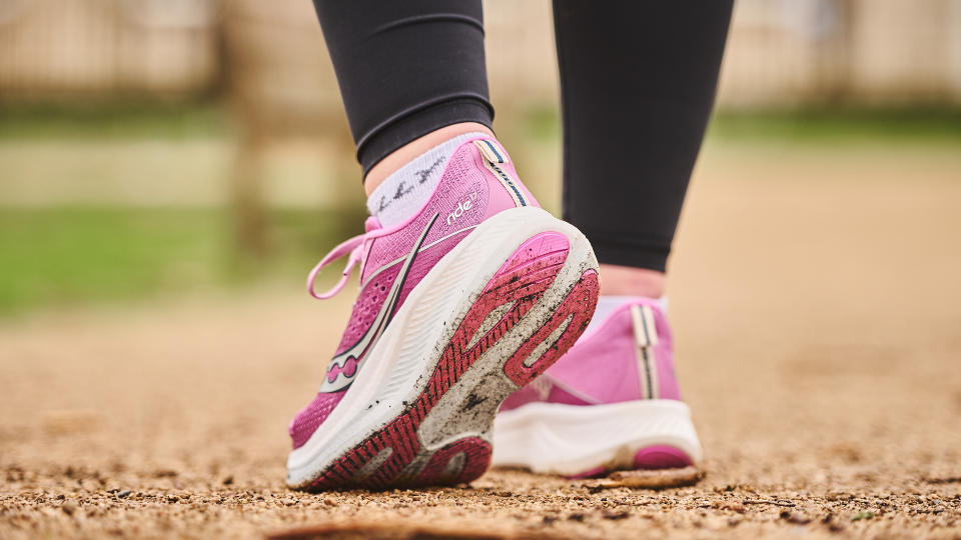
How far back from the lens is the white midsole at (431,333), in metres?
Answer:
About 0.691 m from the camera.
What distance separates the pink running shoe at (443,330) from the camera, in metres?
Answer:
About 0.687 m from the camera.
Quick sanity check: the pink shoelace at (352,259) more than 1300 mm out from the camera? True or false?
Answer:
False.
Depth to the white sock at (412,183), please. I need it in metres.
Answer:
Around 0.716 m.
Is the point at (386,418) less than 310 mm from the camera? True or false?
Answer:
False.
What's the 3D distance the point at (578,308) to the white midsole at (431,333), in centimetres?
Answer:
It's about 7.8 cm.
